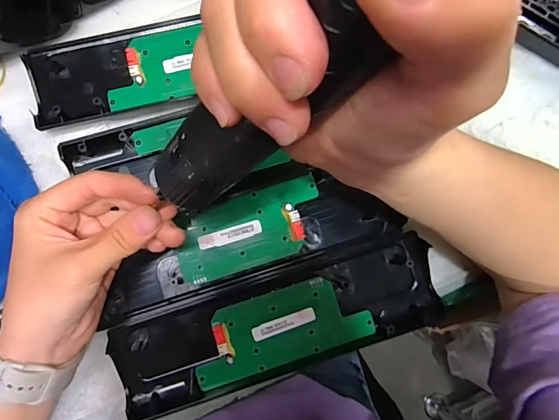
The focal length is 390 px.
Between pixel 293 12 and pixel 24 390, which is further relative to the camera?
pixel 24 390

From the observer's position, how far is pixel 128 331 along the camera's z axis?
0.284m

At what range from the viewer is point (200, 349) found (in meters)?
0.287

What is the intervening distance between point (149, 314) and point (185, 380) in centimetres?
5.8

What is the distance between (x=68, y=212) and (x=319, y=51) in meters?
0.180

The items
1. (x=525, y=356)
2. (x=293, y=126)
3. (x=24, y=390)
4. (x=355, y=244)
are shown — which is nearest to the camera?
(x=293, y=126)

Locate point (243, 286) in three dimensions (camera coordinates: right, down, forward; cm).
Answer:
(-3.0, 5.9, 29.8)

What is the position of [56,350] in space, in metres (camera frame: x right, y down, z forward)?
(-0.129, 0.081, 0.208)

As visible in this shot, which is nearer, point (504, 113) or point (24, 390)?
point (24, 390)

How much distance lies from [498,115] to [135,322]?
0.326 meters

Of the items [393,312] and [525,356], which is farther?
[393,312]

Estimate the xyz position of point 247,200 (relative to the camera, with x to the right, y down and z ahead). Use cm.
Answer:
(-2.7, -0.7, 29.9)

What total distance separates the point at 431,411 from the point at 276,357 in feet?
3.388

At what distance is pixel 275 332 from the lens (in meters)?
0.297

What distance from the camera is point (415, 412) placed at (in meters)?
1.182

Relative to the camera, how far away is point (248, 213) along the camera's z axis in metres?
0.298

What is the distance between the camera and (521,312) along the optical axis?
0.286m

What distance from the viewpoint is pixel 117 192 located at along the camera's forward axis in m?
0.206

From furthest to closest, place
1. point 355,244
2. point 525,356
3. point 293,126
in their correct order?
point 355,244 → point 525,356 → point 293,126

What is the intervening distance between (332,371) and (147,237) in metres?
0.366

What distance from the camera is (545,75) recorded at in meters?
0.357

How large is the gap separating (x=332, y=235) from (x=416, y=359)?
1000mm

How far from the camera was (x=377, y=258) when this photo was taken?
324 mm
